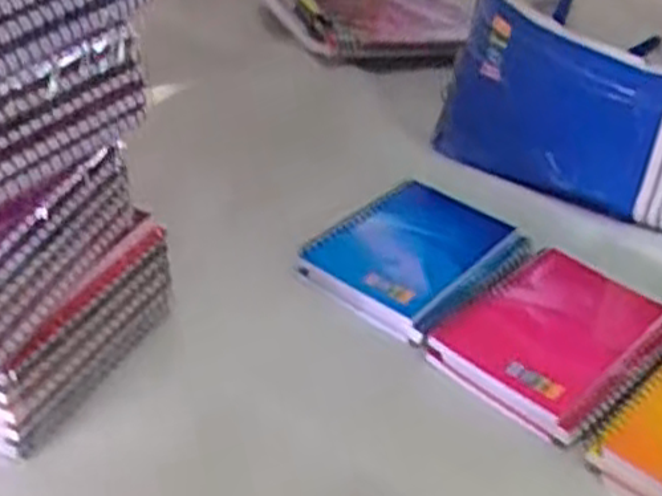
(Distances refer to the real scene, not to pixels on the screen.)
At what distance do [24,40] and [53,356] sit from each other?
0.479ft

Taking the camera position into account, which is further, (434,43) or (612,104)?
(434,43)

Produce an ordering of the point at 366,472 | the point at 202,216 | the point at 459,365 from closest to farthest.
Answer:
the point at 366,472 → the point at 459,365 → the point at 202,216

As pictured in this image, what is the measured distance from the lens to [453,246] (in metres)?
0.548

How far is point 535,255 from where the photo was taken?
547 mm

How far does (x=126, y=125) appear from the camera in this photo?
16.37 inches

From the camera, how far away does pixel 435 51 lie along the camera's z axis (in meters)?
0.752

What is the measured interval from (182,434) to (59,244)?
108 mm

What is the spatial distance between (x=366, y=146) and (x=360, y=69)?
74mm

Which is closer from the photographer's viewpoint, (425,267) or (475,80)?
(425,267)

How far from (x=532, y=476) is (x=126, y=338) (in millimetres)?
212

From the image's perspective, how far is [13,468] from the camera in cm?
40.7

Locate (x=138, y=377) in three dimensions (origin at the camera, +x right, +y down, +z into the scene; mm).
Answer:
(-97, 65, 454)

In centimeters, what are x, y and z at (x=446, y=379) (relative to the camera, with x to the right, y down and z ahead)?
(6.0, 6.8, 46.7)

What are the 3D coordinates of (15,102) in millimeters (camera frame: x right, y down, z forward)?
(-123, -57, 351)

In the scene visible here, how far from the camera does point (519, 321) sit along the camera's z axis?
0.506 metres

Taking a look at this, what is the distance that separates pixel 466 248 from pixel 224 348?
0.162m

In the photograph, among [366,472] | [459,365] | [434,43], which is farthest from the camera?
[434,43]

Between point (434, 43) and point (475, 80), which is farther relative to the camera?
point (434, 43)

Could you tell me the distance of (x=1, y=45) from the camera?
1.075 ft

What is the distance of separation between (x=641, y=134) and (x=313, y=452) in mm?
278

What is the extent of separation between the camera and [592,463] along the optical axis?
429 millimetres

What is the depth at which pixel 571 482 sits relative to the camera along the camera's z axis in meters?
0.422
